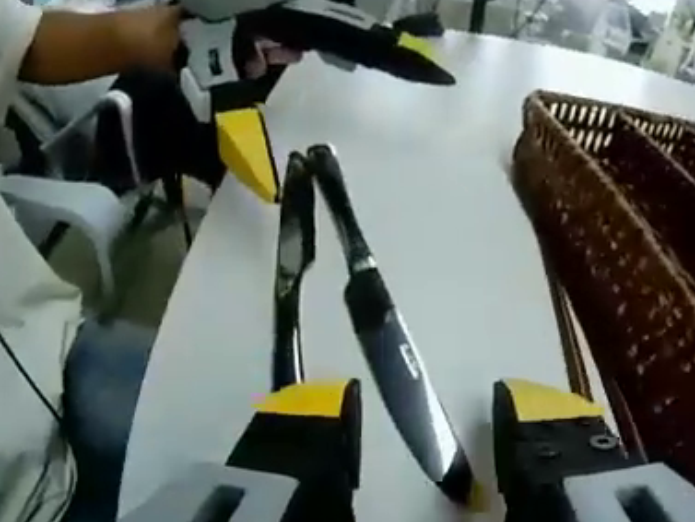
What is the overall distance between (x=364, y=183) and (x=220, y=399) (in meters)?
0.15

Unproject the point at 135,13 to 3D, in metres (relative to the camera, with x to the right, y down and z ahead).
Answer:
(-0.171, -0.173, 0.218)

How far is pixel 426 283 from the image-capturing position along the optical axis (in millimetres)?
172

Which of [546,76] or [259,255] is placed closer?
[259,255]

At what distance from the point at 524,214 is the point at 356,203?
9.7 centimetres

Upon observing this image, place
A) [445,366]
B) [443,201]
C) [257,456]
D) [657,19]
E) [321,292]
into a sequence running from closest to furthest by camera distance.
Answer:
1. [257,456]
2. [445,366]
3. [321,292]
4. [443,201]
5. [657,19]

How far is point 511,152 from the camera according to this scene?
263 millimetres

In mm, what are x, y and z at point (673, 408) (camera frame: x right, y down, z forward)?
(108, 57, 93)

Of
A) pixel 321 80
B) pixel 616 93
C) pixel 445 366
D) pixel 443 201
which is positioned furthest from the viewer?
pixel 616 93

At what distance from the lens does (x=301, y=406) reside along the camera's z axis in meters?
0.10

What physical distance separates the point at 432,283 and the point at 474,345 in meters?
0.04

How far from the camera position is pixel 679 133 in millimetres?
228

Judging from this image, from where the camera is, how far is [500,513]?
0.10 metres

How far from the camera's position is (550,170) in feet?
0.63

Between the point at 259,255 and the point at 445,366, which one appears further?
the point at 259,255

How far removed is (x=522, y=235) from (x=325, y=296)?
0.11m

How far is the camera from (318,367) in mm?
142

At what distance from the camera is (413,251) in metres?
0.19

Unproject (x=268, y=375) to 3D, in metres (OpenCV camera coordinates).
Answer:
(-0.030, 0.043, 0.139)

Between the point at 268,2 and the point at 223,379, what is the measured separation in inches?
8.47

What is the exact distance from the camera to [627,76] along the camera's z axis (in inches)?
19.80

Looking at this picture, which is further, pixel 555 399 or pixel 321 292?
pixel 321 292

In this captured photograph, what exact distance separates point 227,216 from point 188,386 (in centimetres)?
9.9
